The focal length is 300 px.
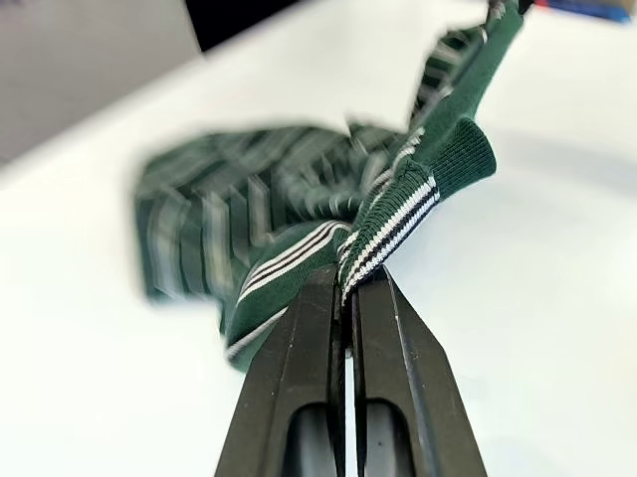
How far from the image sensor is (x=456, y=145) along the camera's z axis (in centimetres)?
9.1

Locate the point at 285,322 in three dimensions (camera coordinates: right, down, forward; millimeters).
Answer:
(-10, 15, 67)

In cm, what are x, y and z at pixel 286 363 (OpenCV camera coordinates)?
(-0.8, 2.1, 5.8)

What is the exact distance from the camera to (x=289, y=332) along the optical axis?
0.212 ft

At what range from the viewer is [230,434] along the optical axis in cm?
5.2

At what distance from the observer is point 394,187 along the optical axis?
84 mm

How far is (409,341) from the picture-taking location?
0.061 m

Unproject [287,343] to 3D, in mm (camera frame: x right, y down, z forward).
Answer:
(-9, 18, 63)

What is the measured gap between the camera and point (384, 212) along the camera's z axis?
80 millimetres

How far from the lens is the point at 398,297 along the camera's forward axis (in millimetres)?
69

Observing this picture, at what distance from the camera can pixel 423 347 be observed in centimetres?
6.0

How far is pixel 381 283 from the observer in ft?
0.239
